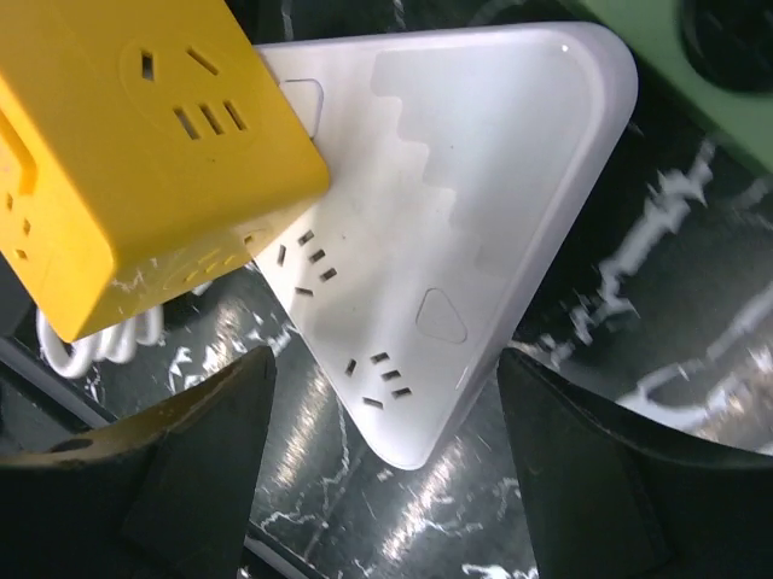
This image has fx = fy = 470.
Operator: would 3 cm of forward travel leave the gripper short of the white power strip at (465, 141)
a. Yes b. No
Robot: b
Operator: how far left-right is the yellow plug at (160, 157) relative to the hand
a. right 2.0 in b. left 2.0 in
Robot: b
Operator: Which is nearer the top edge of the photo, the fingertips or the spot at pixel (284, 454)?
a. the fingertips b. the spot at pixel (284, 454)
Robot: a
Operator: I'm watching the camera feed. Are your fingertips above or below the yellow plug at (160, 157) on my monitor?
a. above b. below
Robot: b
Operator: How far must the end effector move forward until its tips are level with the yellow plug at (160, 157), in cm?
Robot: 1.2 cm
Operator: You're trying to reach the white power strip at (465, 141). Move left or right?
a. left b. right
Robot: b
